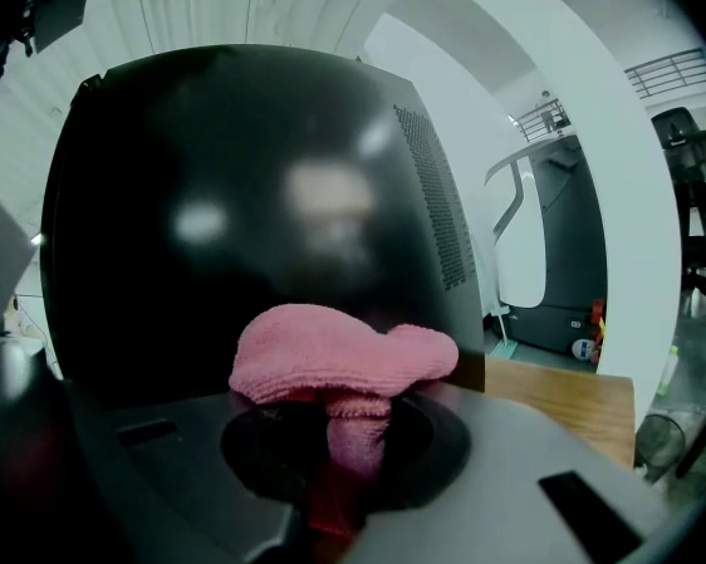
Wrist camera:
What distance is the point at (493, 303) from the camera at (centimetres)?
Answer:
102.3 centimetres
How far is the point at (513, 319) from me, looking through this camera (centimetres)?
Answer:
90.7 centimetres
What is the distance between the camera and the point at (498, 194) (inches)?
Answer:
34.4 inches
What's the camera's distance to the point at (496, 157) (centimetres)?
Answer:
143.8 centimetres
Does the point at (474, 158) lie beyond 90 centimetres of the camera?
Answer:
yep
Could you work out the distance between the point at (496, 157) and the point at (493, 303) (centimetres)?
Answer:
155.5 centimetres
